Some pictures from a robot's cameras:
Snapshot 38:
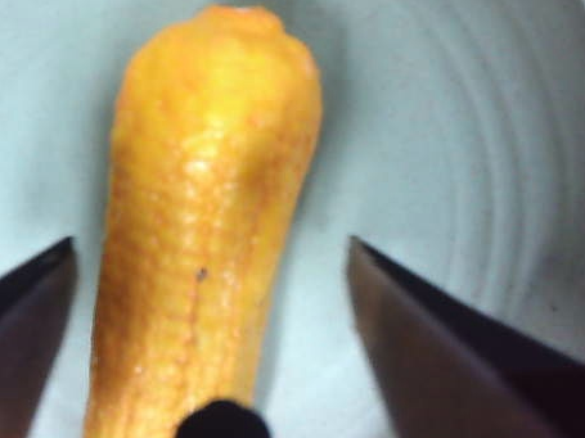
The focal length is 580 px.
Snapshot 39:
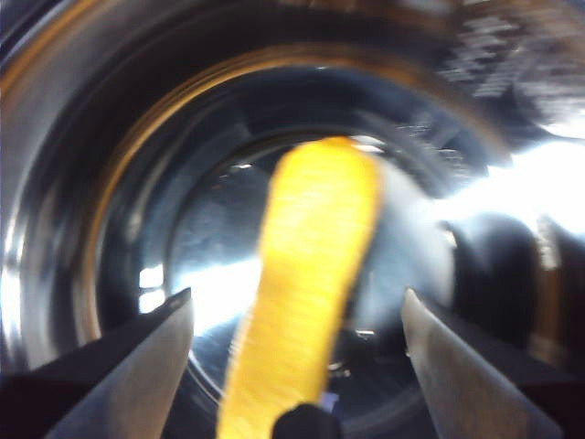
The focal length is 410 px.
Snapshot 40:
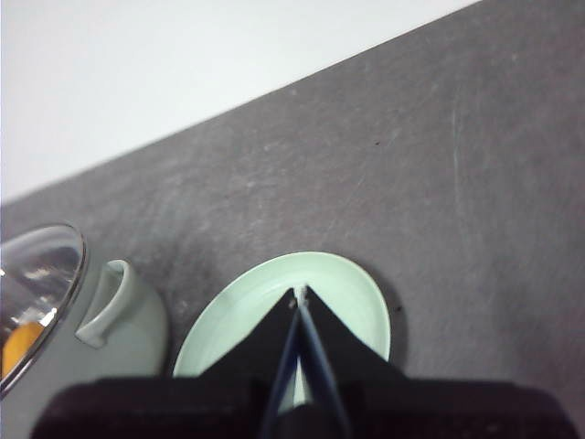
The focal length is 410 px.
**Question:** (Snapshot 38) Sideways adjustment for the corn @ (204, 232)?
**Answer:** 0.2 cm to the left

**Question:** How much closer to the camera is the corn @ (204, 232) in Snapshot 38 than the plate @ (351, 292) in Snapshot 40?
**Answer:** 25.7 cm

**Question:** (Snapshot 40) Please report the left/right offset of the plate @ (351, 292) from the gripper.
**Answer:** 4.8 cm to the right

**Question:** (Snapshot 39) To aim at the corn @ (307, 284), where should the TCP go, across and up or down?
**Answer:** 0.2 cm to the right / 0.4 cm up

